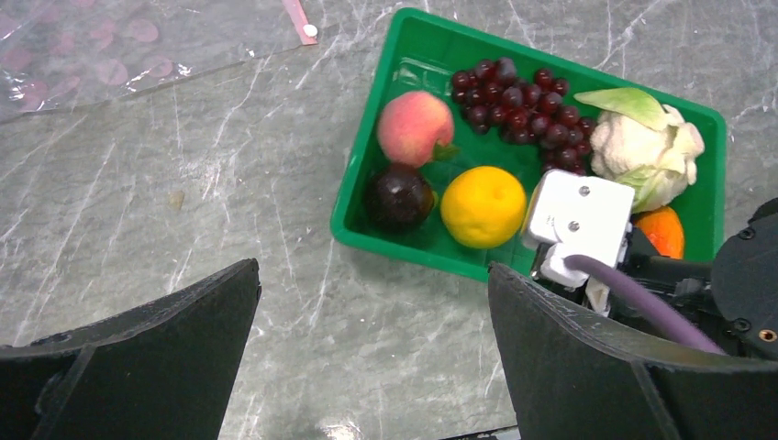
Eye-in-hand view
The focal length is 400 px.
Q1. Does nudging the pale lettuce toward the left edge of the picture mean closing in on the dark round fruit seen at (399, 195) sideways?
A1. Yes.

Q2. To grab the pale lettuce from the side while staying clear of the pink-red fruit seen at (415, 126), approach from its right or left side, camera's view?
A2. Right.

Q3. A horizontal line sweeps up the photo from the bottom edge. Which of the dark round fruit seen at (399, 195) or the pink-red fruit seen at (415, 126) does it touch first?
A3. The dark round fruit.

